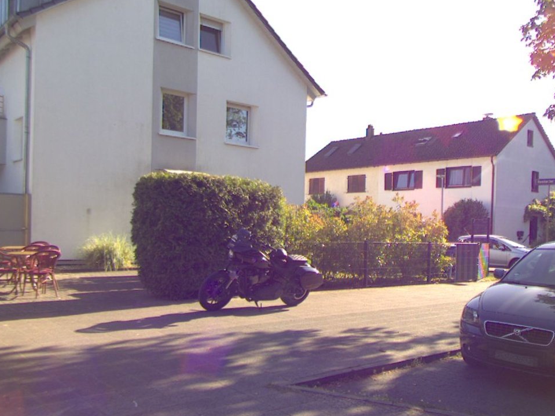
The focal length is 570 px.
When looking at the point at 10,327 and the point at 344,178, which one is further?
the point at 344,178

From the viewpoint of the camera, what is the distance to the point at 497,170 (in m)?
34.6

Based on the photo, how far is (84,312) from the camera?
8.51 m

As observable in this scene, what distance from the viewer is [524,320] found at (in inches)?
216

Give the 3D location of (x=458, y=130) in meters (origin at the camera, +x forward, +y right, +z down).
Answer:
(39.75, 12.43, -5.10)

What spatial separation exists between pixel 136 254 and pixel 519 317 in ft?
22.8

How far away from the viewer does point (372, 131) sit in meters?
47.4

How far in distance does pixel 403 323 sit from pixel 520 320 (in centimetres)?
300

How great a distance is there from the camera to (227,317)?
8.32 metres

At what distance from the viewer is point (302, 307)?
9.63 meters

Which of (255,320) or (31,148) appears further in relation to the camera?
(31,148)

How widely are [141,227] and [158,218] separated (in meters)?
0.58

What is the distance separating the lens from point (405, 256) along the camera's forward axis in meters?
14.5

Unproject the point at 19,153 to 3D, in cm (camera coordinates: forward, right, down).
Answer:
(1692, -757, -155)

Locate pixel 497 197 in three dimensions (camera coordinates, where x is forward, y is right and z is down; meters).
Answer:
(34.53, 13.20, -0.60)

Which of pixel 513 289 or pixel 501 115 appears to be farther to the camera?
pixel 501 115

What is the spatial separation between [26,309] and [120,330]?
83.1 inches

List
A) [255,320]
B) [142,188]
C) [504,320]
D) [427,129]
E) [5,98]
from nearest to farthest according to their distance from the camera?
[504,320]
[255,320]
[142,188]
[5,98]
[427,129]

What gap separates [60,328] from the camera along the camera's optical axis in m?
7.25

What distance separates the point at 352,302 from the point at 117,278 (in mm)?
5623

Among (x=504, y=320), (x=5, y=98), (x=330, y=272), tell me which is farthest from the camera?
(x=5, y=98)

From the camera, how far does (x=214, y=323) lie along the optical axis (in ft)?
25.7

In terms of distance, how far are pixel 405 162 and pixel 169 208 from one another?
105ft
